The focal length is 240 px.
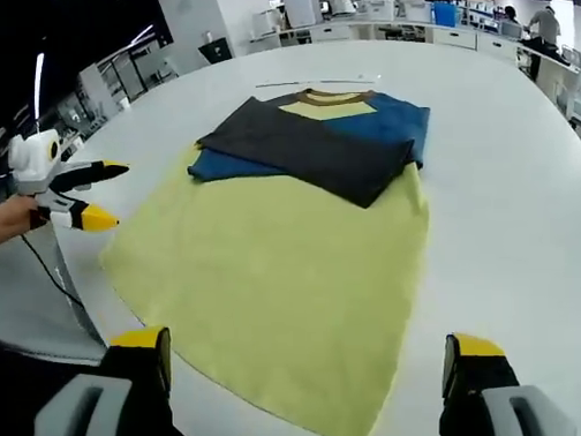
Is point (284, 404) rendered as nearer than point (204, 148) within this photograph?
Yes

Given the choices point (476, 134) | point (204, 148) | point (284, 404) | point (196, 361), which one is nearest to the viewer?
point (284, 404)

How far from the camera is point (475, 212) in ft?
0.547

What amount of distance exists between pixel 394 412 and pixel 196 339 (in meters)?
0.146

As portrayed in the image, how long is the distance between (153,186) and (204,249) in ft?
0.641

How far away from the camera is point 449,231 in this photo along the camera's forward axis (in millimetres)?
164

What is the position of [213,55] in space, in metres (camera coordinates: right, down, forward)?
(-0.876, -1.796, 2.172)

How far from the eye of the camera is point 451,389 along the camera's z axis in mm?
60

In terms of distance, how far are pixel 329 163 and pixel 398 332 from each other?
18.0 centimetres

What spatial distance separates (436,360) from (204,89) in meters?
0.899

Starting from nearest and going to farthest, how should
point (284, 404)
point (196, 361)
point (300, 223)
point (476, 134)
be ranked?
point (284, 404) → point (196, 361) → point (300, 223) → point (476, 134)

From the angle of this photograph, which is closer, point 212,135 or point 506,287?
point 506,287

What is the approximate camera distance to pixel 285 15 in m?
1.898

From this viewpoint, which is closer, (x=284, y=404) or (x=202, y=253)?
(x=284, y=404)

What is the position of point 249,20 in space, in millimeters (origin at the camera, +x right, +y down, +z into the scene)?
(-544, -2434, 2235)

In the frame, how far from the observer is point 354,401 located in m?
0.108

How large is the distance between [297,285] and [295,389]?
74 mm

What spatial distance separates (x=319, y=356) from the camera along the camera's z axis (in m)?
0.133

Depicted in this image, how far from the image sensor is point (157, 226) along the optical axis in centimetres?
26.4

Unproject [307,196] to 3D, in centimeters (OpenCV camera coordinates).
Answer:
(1.6, -2.0, 23.0)

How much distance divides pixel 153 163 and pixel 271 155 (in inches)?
10.36

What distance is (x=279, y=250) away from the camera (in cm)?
19.7

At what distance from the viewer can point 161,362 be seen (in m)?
0.075
